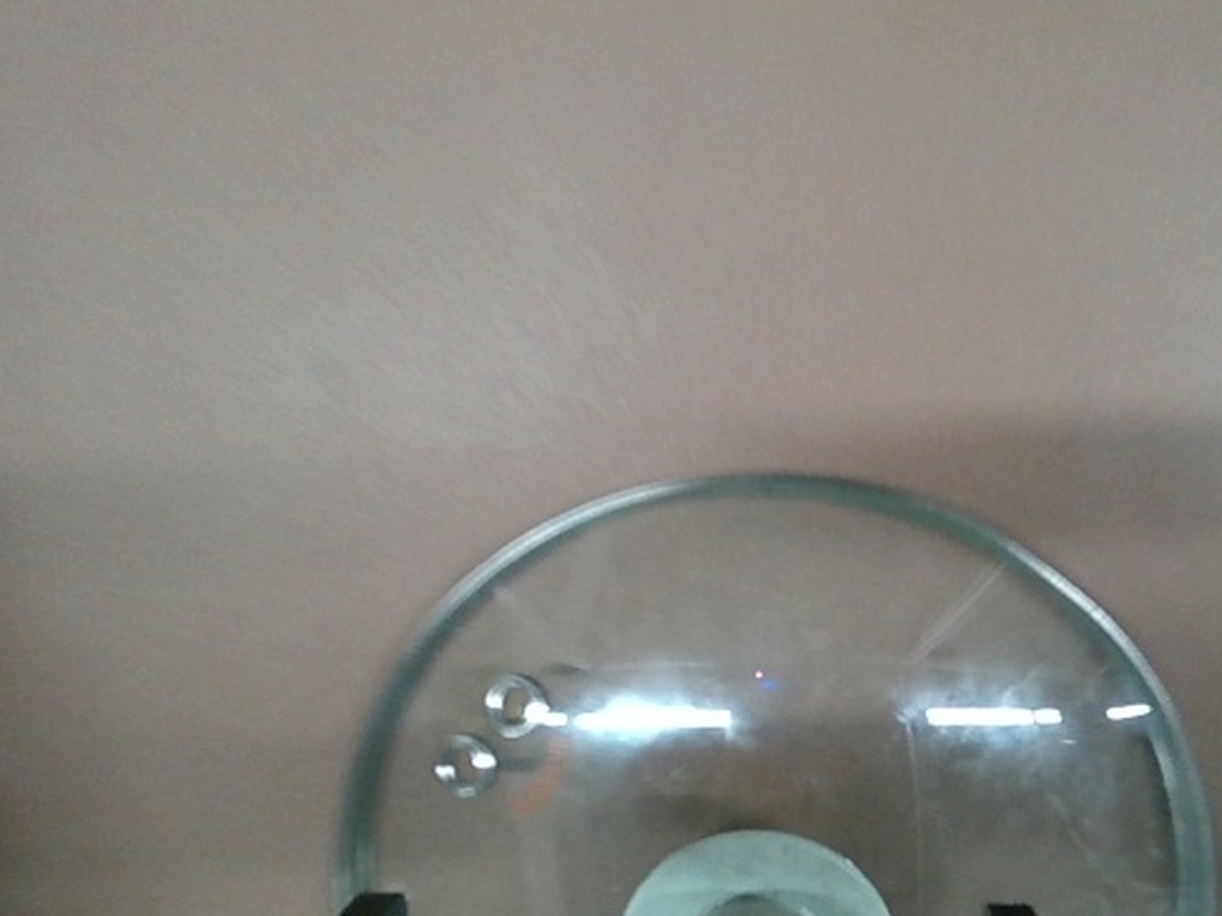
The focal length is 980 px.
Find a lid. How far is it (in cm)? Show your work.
Location: (708, 771)
Endpoints: (345, 828), (1208, 828)
Span in pixels = 1208 - 345 = 863 px
Physical span ≈ 24.0 cm
Depth = focal length * physical span / span in pixels = 980 * 24.0 / 863 = 27.3 cm
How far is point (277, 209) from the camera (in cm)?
24.7
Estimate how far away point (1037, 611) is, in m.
0.257
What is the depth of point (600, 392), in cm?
25.2
